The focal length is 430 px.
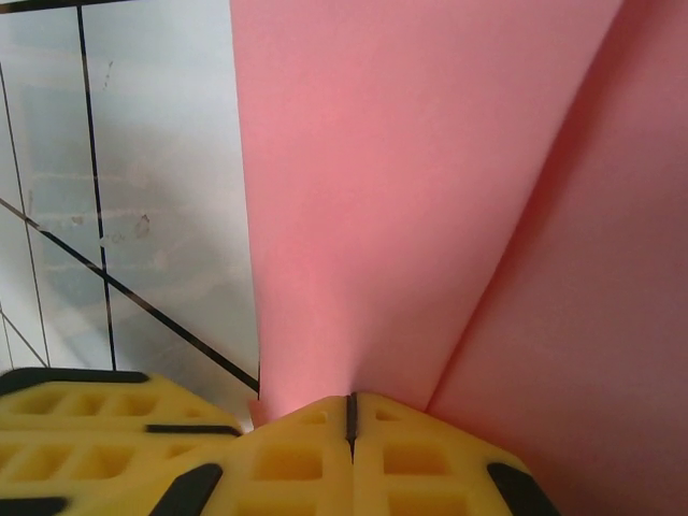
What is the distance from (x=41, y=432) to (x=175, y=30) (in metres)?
0.10

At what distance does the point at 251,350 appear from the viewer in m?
0.12

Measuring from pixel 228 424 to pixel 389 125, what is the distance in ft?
0.26

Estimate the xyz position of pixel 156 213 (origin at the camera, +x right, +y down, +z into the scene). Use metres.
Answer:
(-0.060, -0.016, 0.136)

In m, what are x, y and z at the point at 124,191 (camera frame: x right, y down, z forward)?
(-0.077, -0.025, 0.147)

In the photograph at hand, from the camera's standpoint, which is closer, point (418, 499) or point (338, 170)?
point (418, 499)

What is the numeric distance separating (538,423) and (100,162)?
16.1cm

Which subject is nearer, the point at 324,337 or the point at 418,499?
the point at 418,499

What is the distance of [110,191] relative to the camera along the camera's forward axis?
0.508ft

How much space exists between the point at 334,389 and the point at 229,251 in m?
0.05

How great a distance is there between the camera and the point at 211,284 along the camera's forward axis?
0.12 meters

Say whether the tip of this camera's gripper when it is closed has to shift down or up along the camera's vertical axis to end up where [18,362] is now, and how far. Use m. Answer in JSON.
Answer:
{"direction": "down", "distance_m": 0.043}

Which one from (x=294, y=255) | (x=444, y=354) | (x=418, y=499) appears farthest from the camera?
(x=294, y=255)

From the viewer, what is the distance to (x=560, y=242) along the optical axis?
0.06 meters

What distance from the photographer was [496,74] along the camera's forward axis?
63mm

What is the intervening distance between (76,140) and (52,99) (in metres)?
0.03

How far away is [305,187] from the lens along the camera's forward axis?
0.09 metres

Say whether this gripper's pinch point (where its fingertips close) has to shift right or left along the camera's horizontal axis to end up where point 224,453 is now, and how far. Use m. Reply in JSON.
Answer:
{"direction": "left", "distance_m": 0.021}

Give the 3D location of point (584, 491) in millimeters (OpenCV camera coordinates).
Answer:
(38, 37, 67)

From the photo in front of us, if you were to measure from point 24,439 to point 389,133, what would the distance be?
10.1cm

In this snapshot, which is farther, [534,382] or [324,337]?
[324,337]

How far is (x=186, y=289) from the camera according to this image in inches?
5.26

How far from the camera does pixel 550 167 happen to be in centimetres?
6.0

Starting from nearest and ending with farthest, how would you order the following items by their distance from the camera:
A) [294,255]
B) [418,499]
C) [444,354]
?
[418,499] < [444,354] < [294,255]

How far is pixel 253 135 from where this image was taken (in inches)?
3.89

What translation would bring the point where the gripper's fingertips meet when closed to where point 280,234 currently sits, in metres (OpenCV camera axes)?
(-0.017, -0.041, 0.007)

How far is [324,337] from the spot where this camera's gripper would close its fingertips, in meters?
0.02
